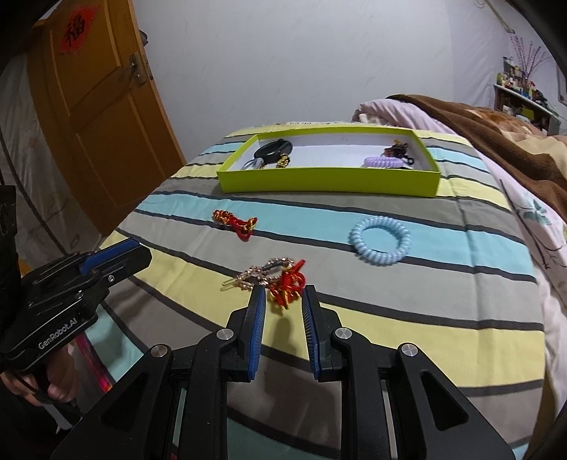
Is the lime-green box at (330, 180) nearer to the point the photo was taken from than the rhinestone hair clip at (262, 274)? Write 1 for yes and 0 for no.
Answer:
0
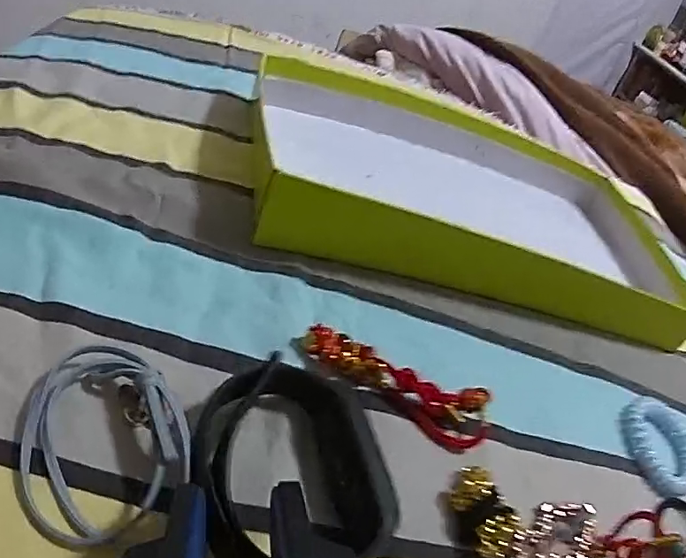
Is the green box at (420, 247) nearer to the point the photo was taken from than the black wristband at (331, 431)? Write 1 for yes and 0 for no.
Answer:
0
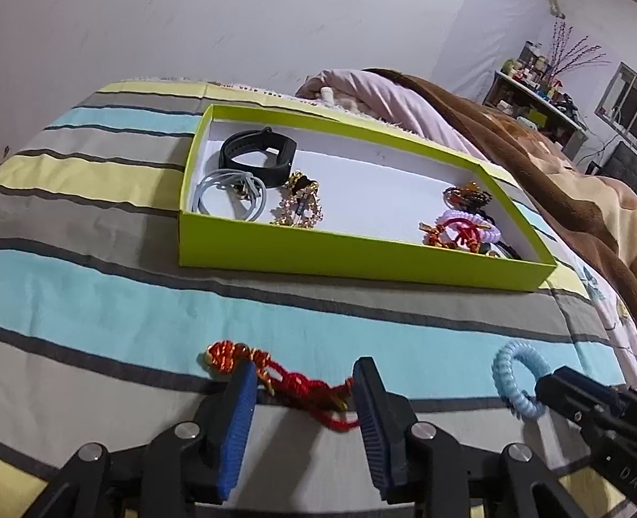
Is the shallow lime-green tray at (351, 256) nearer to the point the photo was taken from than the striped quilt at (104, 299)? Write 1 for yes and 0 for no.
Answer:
0
